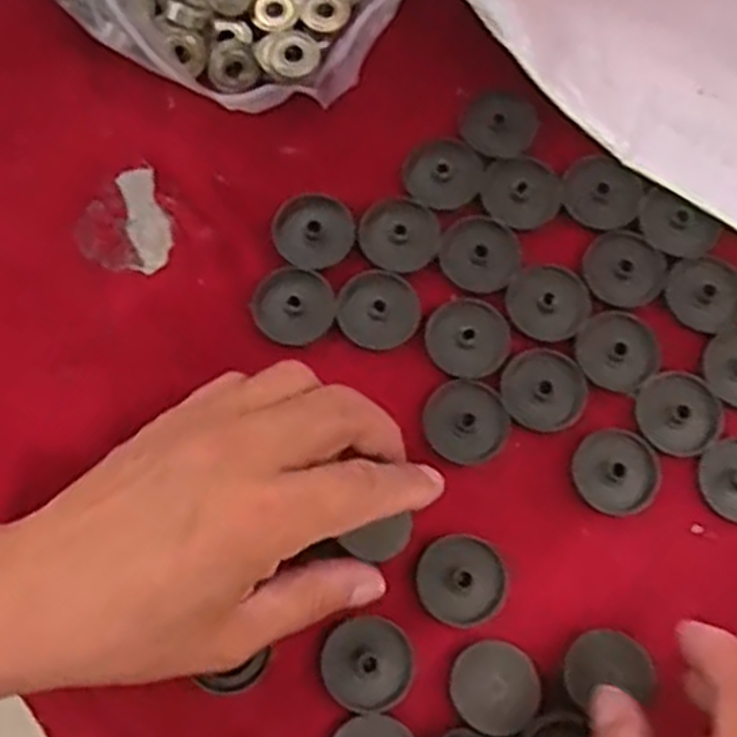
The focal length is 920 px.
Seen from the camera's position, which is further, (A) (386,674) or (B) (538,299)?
(B) (538,299)

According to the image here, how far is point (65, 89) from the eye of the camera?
0.398 metres

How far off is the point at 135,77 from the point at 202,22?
0.039 metres

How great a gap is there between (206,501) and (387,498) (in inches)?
2.57

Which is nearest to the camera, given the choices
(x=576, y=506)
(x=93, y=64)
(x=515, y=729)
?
(x=515, y=729)

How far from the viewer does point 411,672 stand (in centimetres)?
33.8

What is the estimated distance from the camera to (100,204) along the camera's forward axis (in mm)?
386

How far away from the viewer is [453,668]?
0.336 metres

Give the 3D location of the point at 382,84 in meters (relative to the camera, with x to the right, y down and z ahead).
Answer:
(0.006, -0.121, 0.396)

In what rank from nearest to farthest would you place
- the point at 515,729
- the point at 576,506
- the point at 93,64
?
the point at 515,729
the point at 576,506
the point at 93,64

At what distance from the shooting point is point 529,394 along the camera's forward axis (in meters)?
0.369

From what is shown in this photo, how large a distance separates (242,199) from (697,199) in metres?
0.190

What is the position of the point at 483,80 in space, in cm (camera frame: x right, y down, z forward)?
(4.9, -12.4, 40.5)

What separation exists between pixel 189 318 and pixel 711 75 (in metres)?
0.251

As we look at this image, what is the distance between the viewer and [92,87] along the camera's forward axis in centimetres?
39.9

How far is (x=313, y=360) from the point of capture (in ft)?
1.198

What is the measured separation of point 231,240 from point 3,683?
0.641 feet

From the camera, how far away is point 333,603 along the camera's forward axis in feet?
1.047

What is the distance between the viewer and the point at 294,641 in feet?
1.102

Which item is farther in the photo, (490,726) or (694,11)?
(694,11)

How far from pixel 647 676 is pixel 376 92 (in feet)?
0.836

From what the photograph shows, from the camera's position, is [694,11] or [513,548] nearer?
[513,548]

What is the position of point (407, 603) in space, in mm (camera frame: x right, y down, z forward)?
(15, 88, 344)
